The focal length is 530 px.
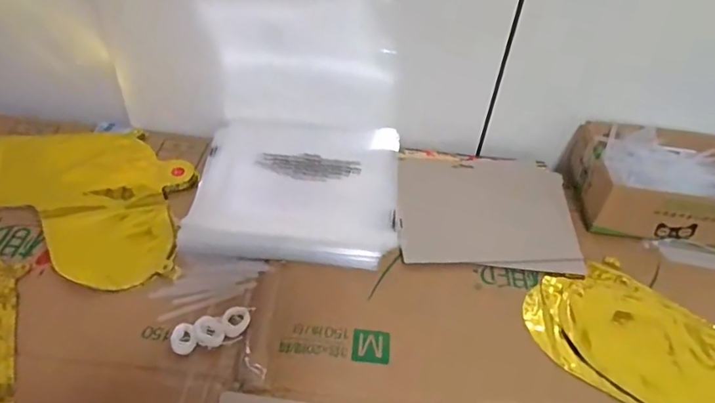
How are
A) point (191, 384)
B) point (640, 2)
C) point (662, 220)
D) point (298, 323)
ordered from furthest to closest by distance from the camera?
point (640, 2)
point (662, 220)
point (298, 323)
point (191, 384)

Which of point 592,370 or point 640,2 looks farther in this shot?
point 640,2

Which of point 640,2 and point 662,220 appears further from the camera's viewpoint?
point 640,2

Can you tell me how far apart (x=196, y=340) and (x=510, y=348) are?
0.285 metres

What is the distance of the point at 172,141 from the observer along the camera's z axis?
67.9 centimetres

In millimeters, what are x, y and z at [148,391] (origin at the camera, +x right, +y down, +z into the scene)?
(-171, 156, 430)

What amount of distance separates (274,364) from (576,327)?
0.940 feet

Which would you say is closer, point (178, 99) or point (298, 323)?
point (298, 323)

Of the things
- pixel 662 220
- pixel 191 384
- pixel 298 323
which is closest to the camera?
pixel 191 384

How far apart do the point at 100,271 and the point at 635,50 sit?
702mm

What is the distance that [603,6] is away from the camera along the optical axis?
68.1 centimetres

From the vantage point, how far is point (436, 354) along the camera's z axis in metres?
0.478

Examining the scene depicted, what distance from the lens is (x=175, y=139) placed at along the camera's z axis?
2.235 ft

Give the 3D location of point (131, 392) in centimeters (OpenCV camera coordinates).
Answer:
(-18.4, 15.5, 42.9)

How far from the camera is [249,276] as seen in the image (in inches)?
20.59

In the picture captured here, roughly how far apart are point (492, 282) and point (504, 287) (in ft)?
0.041

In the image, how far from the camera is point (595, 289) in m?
0.537

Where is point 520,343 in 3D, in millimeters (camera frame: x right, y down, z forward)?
(152, 133, 491)

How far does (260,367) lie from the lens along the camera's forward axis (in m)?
0.451

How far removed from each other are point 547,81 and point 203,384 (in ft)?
1.931

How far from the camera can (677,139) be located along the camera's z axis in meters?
0.637

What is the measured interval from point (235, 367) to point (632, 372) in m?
0.351

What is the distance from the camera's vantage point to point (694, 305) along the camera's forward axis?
0.545m
